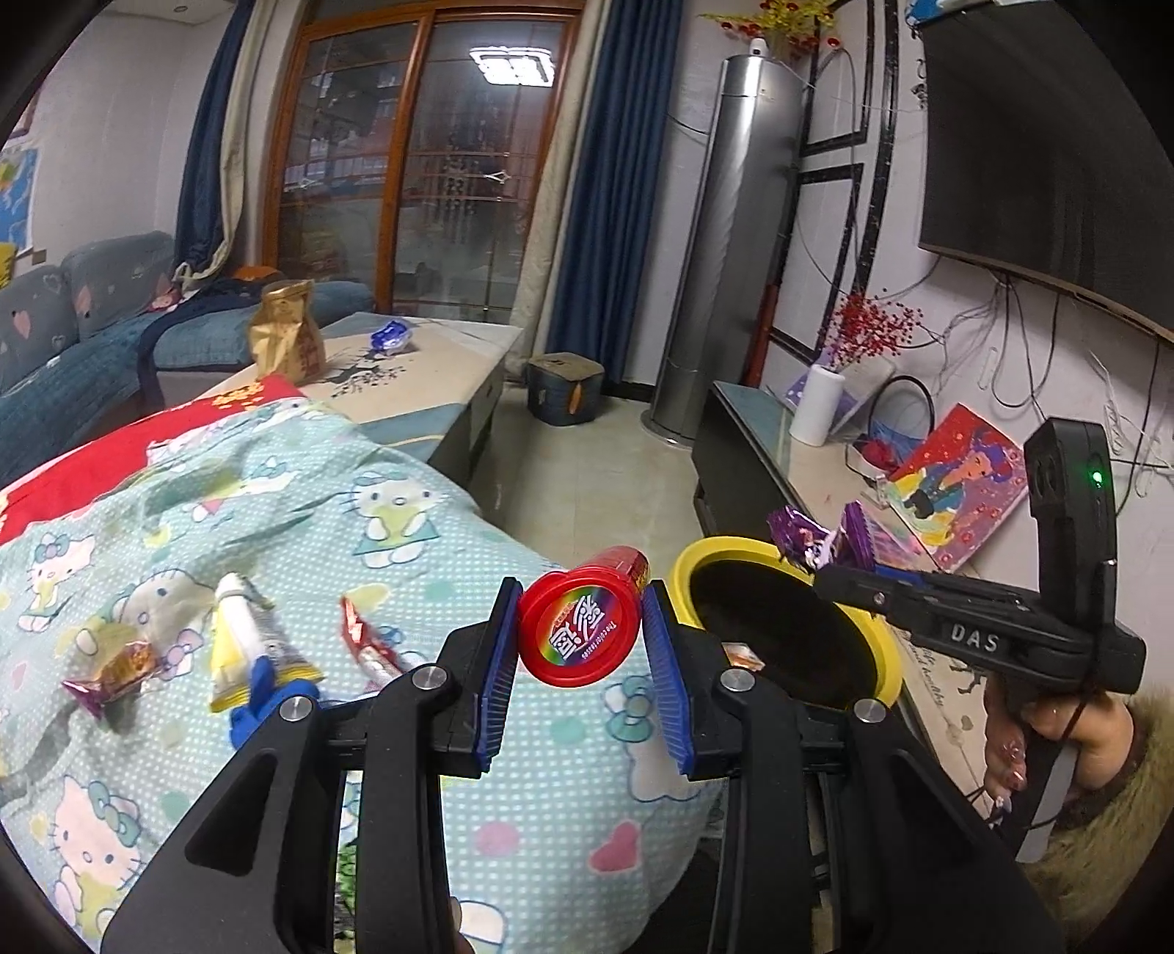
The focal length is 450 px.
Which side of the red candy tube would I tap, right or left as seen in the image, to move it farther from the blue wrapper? left
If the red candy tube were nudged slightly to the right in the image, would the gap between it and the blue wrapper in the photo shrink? no
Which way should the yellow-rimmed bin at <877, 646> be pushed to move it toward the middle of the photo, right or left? left
